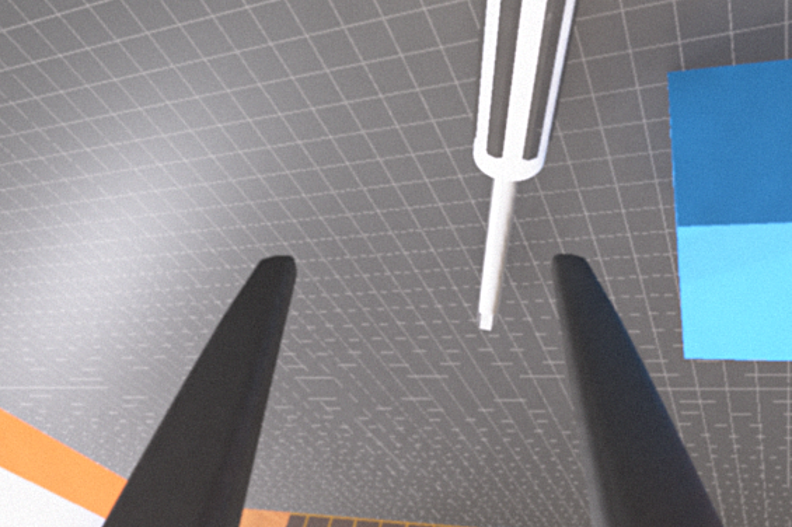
is the screwdriver left of the jaws
Yes or no? Answer: no
What's the distance to the screwdriver from the camera position, in centimeters? Roughly is fine. Just the number. Answer: 13
Is pixel <763, 87> or pixel <788, 508> nearer my end effector? Answer: pixel <763, 87>
